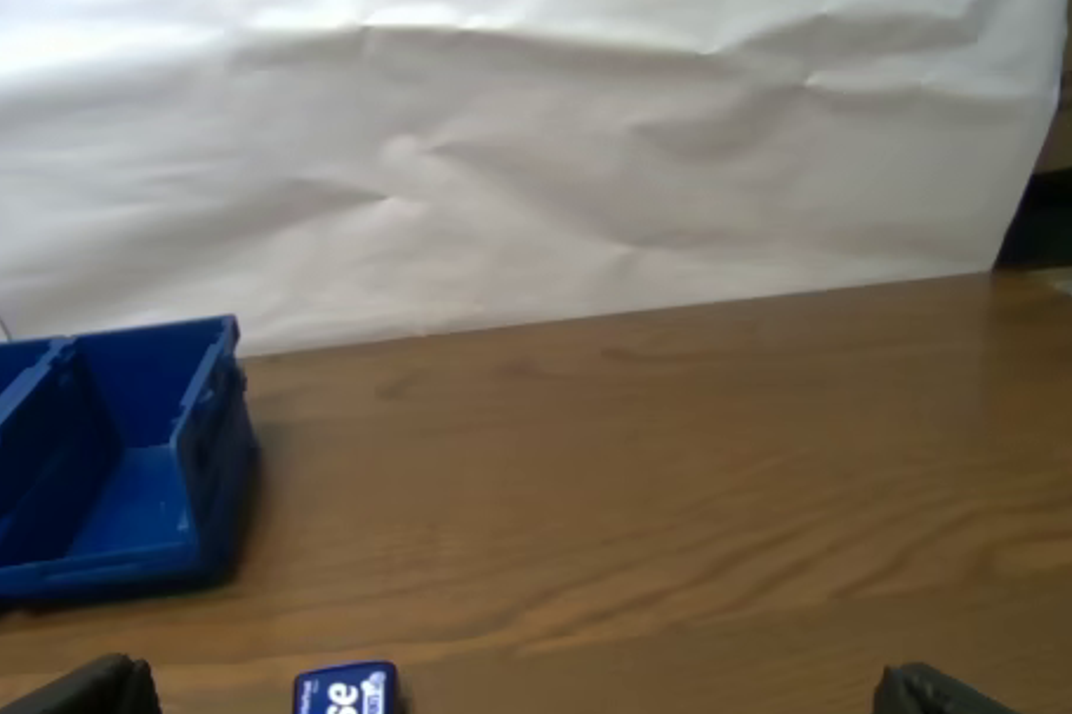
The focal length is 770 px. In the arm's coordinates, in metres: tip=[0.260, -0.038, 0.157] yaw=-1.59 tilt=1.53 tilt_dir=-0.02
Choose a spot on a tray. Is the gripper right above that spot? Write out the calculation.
Tray: pixel (10, 470)
Spot straight below the gripper: below the image
Gap right in the image ≈ -0.252 m
Gap up in the image ≈ 0.226 m
Image right, in the arm's axes = (cos(yaw), sin(yaw)) = (cos(-1.59), sin(-1.59)) = (-0.019, -1.000)
Image up, in the arm's axes = (-sin(yaw), cos(yaw)) = (1.000, -0.019)
Move = gap right × image right + gap up × image up = -0.252 × (-0.019, -1.000) + 0.226 × (1.000, -0.019) = (0.231, 0.248) m
Target = tip + move = (0.260, -0.038) + (0.231, 0.248) = (0.491, 0.210) m
Length of the move = √(0.231² + 0.248²) = 0.339 m
Lined up (within 0.02 m)? 0.339 ≥ 0.02, so no
